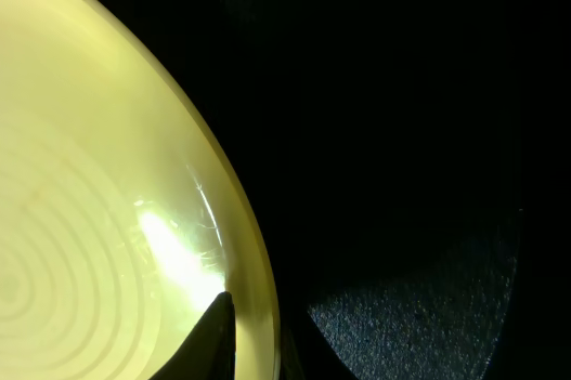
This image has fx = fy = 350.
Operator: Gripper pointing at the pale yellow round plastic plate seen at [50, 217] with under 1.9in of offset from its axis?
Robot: No
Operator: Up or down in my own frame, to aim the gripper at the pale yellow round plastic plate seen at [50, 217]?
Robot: Up
